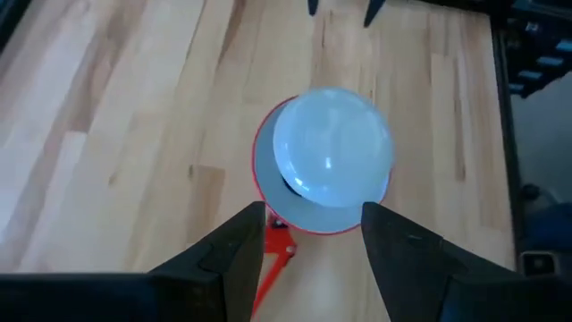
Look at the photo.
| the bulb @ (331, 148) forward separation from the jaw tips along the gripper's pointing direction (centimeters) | 10.8 |
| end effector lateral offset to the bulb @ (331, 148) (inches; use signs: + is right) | +0.8 |
